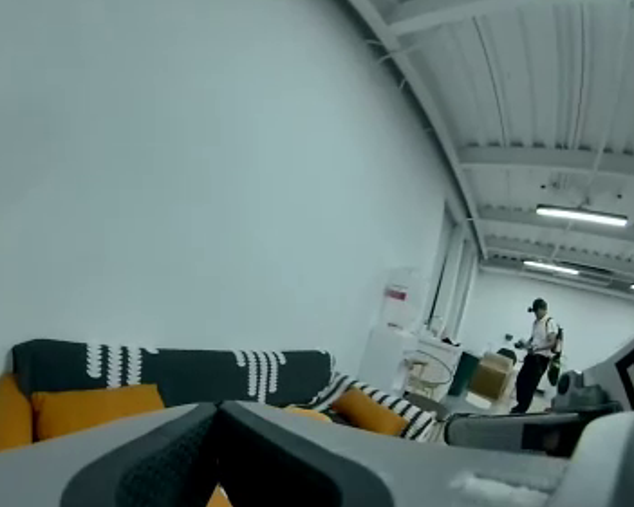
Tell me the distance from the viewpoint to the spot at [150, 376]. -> 71.1cm.
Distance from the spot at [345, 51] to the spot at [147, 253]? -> 170.2cm.
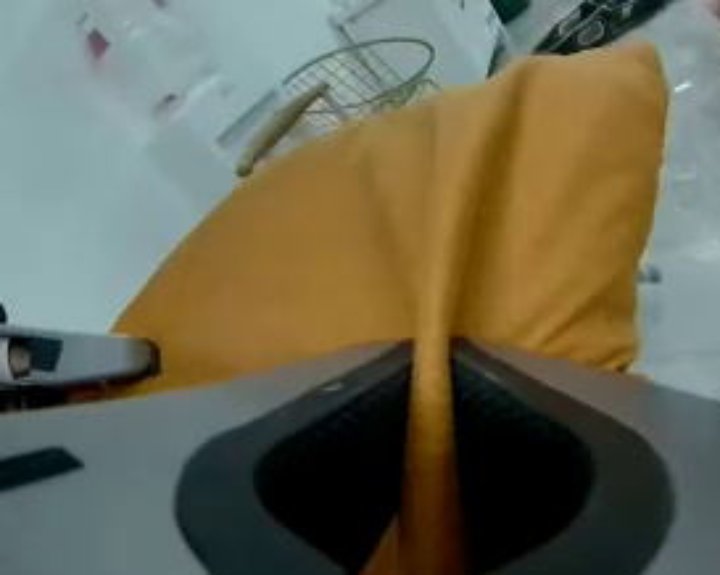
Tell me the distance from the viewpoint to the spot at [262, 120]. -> 96.7cm.
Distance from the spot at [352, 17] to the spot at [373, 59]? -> 22.7cm.
